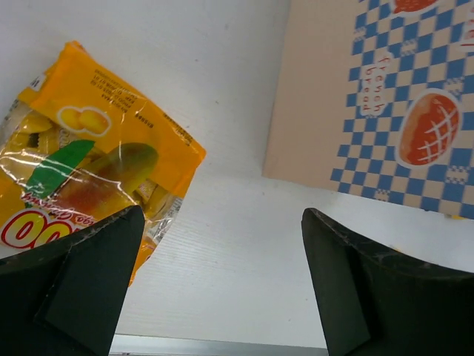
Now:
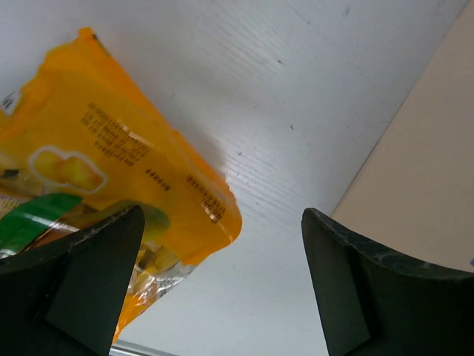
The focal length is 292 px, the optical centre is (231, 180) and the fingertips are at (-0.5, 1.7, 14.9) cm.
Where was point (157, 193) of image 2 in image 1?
[145, 131]
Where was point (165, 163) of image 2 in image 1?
[147, 107]
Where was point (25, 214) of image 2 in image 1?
[51, 166]
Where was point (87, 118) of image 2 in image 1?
[94, 79]
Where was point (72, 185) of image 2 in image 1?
[87, 130]
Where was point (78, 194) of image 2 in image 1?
[92, 138]
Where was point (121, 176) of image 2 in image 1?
[120, 120]
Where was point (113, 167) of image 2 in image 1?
[114, 113]
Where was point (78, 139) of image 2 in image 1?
[89, 96]
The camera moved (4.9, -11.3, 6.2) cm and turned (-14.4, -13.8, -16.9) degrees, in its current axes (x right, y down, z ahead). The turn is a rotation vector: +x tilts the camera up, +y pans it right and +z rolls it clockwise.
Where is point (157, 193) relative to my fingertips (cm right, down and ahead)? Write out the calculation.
Match in image 1: (145, 131)
Lens distortion: small
Corrected for the turn = (145, 131) rotated by (14.4, 13.8, 16.9) degrees = (243, 40)
Shift in y = 40 − 193 = -153 px
Pixels from centre = 40 − 180 = -140 px
Depth = (focal length × move down − pixels from centre × move ahead) / shift = (292 × (-11.3) − (-140) × 6.2) / (-153) = (-3299.6 − (-868)) / (-153) = -2431.6 / (-153) = 15.9 cm
Right of the camera = (x − centre x) × depth / focal length = (157 − 231) × 15.9 / 292 = -4.0 cm
Down from the camera = (y − centre y) × depth / focal length = (193 − 180) × 15.9 / 292 = 0.7 cm
From the fingertips = (right, down, depth) − fingertips = (-4.0, 0.7, 15.9) − (-0.5, 1.7, 14.9) = (-3.5, -1.0, 1.0) cm
Between the fingers? maybe
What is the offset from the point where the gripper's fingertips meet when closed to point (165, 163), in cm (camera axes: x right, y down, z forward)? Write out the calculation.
Match in image 1: (147, 107)
Lens distortion: small
Corrected for the turn = (147, 107) rotated by (14.4, 13.8, 16.9) degrees = (252, 13)
Shift in y = 13 − 163 = -150 px
Pixels from centre = 13 − 180 = -167 px
Depth = (focal length × move down − pixels from centre × move ahead) / shift = (292 × (-11.3) − (-167) × 6.2) / (-150) = (-3299.6 − (-1035.4)) / (-150) = -2264.2 / (-150) = 15.1 cm
Right of the camera = (x − centre x) × depth / focal length = (165 − 231) × 15.1 / 292 = -3.4 cm
Down from the camera = (y − centre y) × depth / focal length = (163 − 180) × 15.1 / 292 = -0.9 cm
From the fingertips = (right, down, depth) − fingertips = (-3.4, -0.9, 15.1) − (-0.5, 1.7, 14.9) = (-2.9, -2.6, 0.2) cm
Between the fingers? no
